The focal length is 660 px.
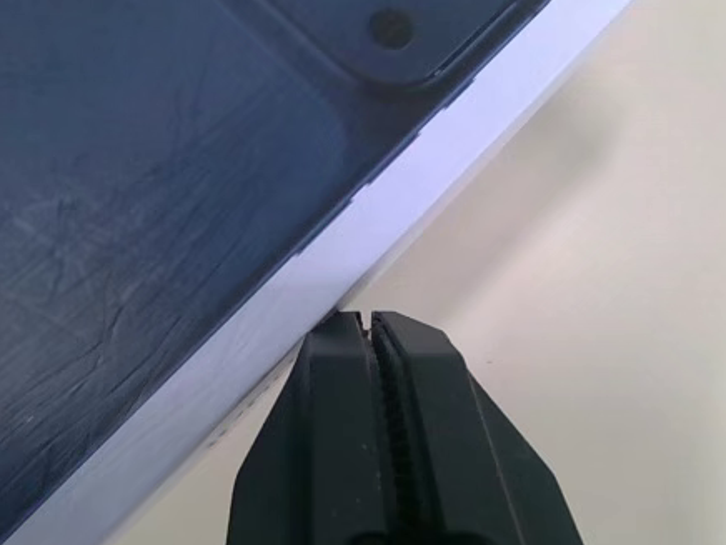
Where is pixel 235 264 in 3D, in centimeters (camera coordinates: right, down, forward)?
(-1.8, -0.1, 9.4)

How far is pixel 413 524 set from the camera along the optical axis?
62mm

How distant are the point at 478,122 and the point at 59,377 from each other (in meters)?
0.071

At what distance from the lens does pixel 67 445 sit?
0.086 metres

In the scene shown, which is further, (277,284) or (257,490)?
(277,284)

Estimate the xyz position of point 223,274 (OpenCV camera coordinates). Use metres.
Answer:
(-0.020, 0.000, 0.093)

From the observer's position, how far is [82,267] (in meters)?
0.091

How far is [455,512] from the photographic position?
2.38 inches

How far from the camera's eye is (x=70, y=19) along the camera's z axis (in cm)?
9.7

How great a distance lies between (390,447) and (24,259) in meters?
0.058

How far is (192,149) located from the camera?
0.314ft

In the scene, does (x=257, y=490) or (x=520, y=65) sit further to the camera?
(x=520, y=65)

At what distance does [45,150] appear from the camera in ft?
0.304

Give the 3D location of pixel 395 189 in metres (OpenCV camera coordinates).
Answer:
(0.005, -0.012, 0.097)

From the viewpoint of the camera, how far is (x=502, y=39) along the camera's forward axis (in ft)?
0.334

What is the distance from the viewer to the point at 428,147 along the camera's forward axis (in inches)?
3.88

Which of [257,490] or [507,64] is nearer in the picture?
[257,490]

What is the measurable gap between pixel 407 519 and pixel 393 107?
60mm

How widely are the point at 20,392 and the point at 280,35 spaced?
6.4 cm
